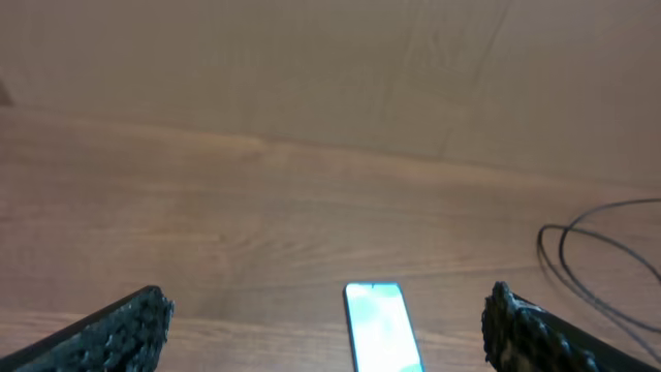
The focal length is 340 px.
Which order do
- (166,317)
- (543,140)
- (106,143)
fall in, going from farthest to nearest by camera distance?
(543,140)
(106,143)
(166,317)

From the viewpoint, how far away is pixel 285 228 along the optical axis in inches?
19.26

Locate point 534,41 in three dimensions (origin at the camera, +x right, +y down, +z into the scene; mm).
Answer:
(344, -245, 564)

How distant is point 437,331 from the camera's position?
1.337 ft

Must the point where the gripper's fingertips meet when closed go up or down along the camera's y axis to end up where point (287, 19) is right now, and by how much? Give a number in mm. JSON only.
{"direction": "up", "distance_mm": 297}

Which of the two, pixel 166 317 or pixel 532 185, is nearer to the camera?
pixel 166 317

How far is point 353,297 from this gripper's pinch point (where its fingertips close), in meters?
0.336

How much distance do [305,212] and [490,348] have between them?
1.424ft

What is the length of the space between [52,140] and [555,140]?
936 mm

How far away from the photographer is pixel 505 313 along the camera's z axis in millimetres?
88

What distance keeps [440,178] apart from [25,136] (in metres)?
0.723

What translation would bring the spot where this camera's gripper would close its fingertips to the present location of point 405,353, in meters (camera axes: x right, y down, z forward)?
(0.083, 0.152, 0.276)

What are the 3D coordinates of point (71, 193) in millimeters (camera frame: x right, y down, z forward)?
(-368, 10, 471)

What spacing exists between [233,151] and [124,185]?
183mm

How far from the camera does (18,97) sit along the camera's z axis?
592mm

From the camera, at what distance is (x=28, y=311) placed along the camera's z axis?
34.6 centimetres

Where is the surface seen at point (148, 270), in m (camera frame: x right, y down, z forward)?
(-0.221, 0.101, 0.403)

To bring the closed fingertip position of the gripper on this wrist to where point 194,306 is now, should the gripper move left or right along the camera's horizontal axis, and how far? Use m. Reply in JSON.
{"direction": "left", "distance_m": 0.155}

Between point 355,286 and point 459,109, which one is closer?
point 355,286

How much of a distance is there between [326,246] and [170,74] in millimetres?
399

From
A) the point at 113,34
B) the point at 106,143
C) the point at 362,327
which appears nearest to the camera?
the point at 362,327

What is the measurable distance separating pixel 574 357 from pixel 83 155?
653 millimetres

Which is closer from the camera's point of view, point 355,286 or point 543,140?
point 355,286

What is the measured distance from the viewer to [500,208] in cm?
61.4

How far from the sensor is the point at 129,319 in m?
0.079

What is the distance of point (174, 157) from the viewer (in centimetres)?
56.7

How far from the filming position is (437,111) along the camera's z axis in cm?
63.8
